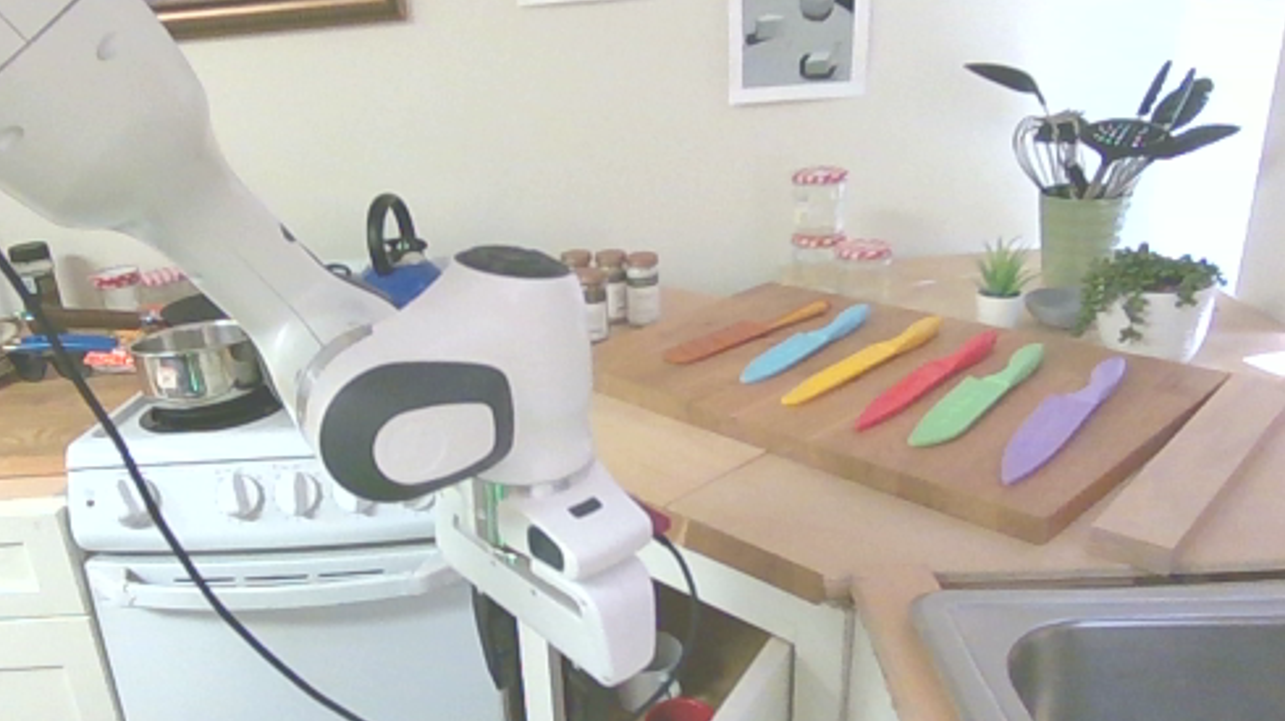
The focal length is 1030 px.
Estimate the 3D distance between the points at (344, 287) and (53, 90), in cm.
24.8
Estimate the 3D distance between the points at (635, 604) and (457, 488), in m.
0.161
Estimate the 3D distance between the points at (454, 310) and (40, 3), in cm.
24.7
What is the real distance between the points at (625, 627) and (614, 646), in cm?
1.3
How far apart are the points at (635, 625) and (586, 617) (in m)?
0.031
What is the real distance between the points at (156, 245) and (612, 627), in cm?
34.1
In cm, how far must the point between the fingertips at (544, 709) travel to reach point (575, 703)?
7.0
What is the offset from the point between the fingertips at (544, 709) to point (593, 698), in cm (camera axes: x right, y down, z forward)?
3.3, -2.3, -6.0
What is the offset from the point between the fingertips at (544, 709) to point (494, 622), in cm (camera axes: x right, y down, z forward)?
-3.7, -6.5, -0.5
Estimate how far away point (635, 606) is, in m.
0.626
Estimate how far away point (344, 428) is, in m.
0.553
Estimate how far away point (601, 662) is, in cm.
63.5
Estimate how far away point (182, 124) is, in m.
0.462
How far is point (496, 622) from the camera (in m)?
0.756
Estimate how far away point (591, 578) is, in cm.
61.4
